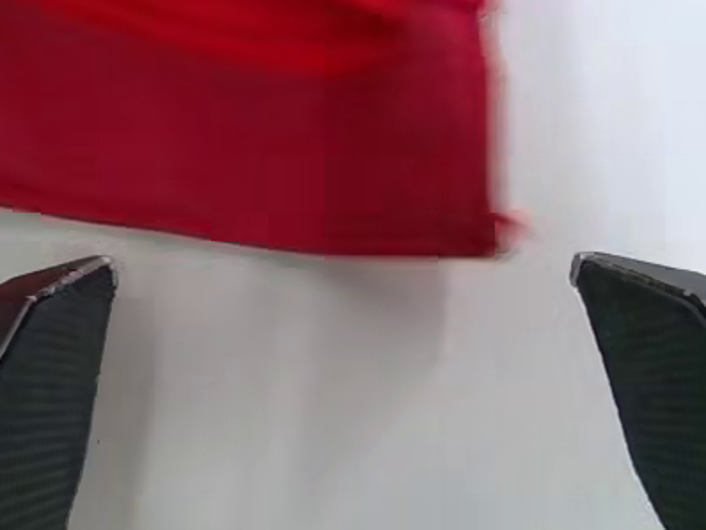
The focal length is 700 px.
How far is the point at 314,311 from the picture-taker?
0.378 feet

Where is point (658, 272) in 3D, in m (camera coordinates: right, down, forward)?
(0.038, 0.001, 0.091)

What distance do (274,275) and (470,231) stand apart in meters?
0.032

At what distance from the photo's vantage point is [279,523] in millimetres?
104

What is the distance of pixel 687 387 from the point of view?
0.080 meters

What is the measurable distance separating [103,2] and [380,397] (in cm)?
7.6

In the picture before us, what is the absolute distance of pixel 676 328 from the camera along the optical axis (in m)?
0.082

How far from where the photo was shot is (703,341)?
0.251 ft

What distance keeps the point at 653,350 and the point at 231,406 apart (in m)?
0.059

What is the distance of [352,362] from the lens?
0.378 ft

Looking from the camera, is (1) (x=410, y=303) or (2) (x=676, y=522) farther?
(1) (x=410, y=303)

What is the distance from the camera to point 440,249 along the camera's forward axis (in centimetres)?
10.7

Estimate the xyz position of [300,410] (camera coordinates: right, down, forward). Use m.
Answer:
(-0.009, 0.023, 0.110)

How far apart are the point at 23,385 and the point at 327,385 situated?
0.055 meters

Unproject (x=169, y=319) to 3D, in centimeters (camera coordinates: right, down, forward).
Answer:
(-2.9, 0.8, 10.5)

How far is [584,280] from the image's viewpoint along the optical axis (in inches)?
4.12

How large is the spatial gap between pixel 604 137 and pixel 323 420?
0.258 feet

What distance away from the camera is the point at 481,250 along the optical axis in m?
0.108

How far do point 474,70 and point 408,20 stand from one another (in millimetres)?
14
